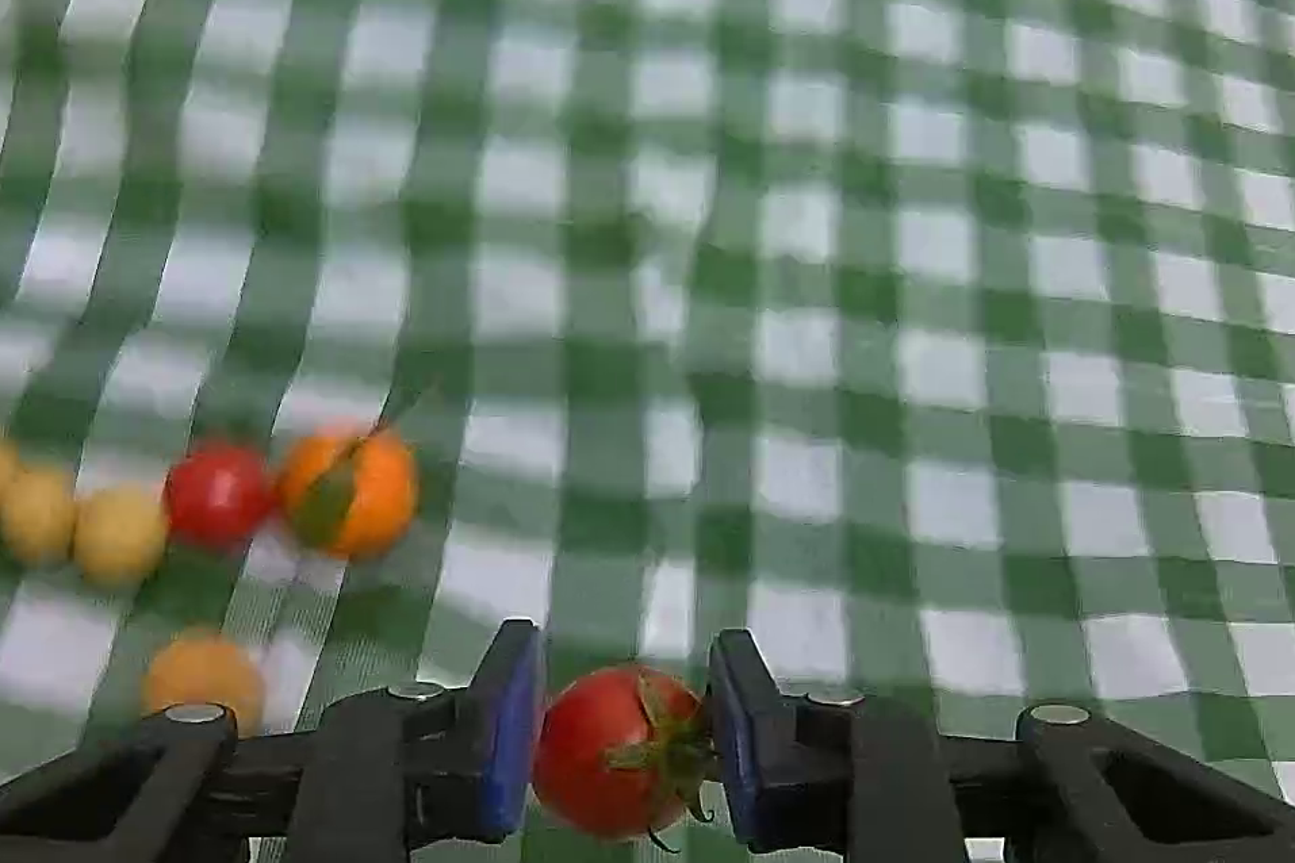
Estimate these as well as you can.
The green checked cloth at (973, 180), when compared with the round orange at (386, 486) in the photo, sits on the right.
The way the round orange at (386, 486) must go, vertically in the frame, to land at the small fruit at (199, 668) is down.
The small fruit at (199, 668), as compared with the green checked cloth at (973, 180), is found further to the left in the image.
